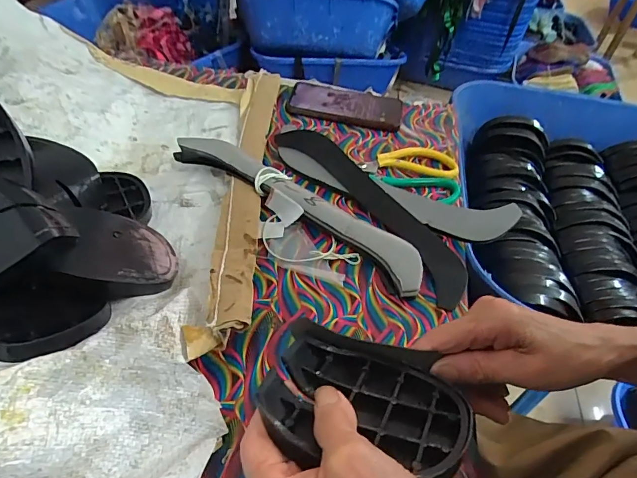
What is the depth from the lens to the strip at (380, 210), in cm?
44.2
